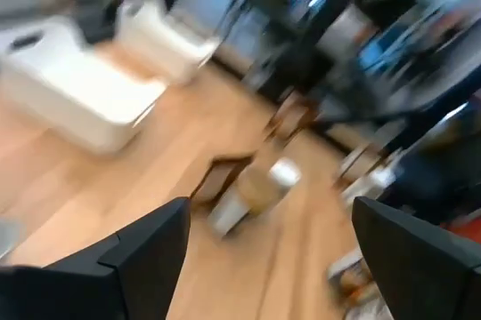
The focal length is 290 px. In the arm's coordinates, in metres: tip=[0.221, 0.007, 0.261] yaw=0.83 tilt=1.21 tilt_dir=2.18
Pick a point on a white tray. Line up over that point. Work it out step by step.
White tray: at (78, 105)
Spot straight below the gripper: below the image
Error right in the image ≈ -0.134 m
Error up in the image ≈ 0.241 m
Image right, in the arm's axes = (cos(yaw), sin(yaw)) = (cos(0.83), sin(0.83)) = (0.675, 0.738)
Image up, in the arm's axes = (-sin(yaw), cos(yaw)) = (-0.738, 0.675)
Move = error right × image right + error up × image up = -0.134 × (0.675, 0.738) + 0.241 × (-0.738, 0.675) = (-0.268, 0.064) m
Target = tip + move = (0.221, 0.007) + (-0.268, 0.064) = (-0.047, 0.071) m
Distance to move = √((-0.268)² + 0.064²) = 0.276 m
Lined up before the move (within 0.02 m)? 0.276 ≥ 0.02, so no
